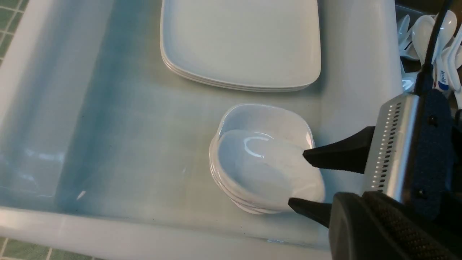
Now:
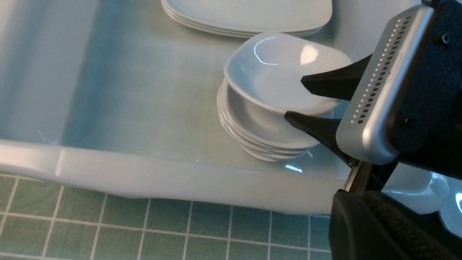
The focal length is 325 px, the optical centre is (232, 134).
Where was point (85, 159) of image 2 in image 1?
[84, 227]
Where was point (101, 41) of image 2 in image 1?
[101, 88]
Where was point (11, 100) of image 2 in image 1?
[13, 155]
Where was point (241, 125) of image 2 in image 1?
[231, 182]
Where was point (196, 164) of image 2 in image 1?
[188, 234]
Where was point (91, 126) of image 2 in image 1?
[86, 172]
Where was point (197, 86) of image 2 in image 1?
[190, 134]
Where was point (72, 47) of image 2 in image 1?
[72, 95]
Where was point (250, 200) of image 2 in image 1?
out of view
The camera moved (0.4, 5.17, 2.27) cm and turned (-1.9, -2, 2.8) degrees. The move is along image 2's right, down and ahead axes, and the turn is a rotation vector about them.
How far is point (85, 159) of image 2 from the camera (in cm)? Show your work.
Same point in image 1: (84, 227)
Lens distortion: small
Without the rotation = (84, 227) rotated by (1.9, 2, -2.8) degrees = (103, 221)
Parallax in y = 221 - 159 = 62 px
Pixels from centre = 221 - 134 = 87 px
Depth = (focal length * move down - pixels from centre * move ahead) / parallax = (325 * 5.17 - 87 * 2.27) / 62 = (1680.25 - 197.49) / 62 = 1482.76 / 62 = 23.9 cm
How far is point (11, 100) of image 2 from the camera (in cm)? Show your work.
Same point in image 1: (13, 155)
Lens distortion: small
Without the rotation = (13, 155) rotated by (1.9, 2, -2.8) degrees = (31, 154)
Parallax in y = 154 - 100 = 54 px
Pixels from centre = 154 - 134 = 20 px
Depth = (focal length * move down - pixels from centre * move ahead) / parallax = (325 * 5.17 - 20 * 2.27) / 54 = (1680.25 - 45.4) / 54 = 1634.85 / 54 = 30.3 cm
